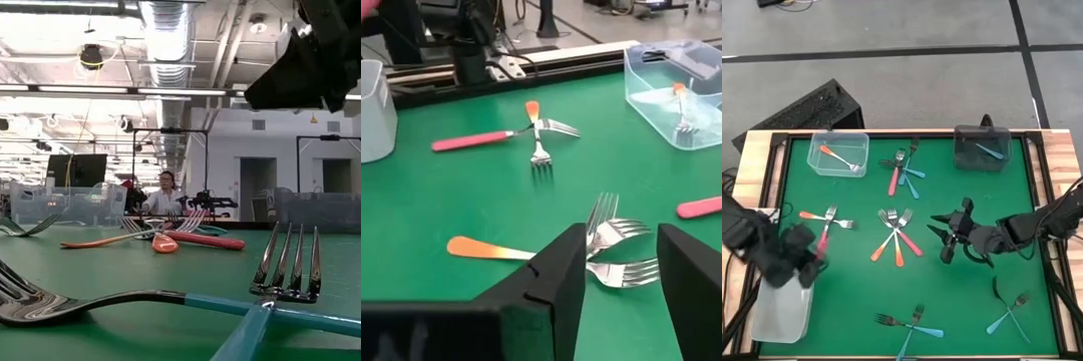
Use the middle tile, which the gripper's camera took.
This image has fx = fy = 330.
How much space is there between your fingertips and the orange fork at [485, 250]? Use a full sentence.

From the end effector fingertips to the orange fork at [485, 250] it is 22.1 cm.

